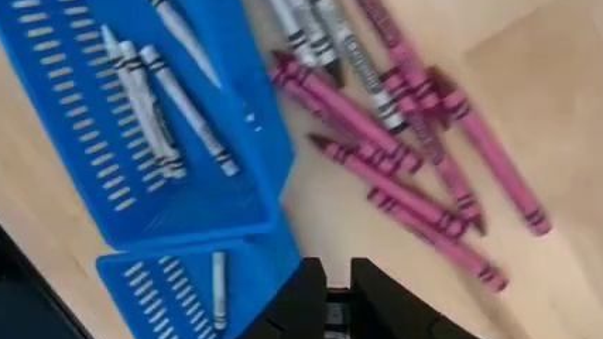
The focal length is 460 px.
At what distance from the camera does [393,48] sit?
204 mm

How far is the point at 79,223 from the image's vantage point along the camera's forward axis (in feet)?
1.126

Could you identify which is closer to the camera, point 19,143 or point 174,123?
point 174,123

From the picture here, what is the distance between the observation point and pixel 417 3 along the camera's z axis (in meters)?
0.199

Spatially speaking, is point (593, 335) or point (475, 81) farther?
point (593, 335)

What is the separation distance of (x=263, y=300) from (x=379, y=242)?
0.096m

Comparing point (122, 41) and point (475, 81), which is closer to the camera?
point (475, 81)

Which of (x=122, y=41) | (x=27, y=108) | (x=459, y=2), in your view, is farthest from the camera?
(x=27, y=108)

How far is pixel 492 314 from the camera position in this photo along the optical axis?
0.790 feet

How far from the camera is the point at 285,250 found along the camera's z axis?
0.828 feet

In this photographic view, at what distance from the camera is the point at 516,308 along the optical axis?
0.768 feet

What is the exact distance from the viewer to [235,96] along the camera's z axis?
18.7cm

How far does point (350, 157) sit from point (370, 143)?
0.041ft

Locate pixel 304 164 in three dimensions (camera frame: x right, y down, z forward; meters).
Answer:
(0.001, -0.002, 0.250)

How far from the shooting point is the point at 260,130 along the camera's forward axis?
0.212 metres

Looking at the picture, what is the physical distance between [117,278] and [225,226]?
3.93 inches

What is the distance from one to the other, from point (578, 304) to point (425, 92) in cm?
12.9

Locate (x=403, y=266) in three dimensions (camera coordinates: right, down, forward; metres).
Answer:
(0.056, 0.053, 0.250)

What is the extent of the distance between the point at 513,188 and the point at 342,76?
9.4 cm

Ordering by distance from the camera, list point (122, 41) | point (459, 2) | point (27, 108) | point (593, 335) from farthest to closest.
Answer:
point (27, 108)
point (122, 41)
point (593, 335)
point (459, 2)

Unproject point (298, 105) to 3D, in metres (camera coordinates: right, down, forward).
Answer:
(-0.002, -0.032, 0.237)

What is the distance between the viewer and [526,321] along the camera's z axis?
0.235 meters

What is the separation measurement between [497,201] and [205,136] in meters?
0.155
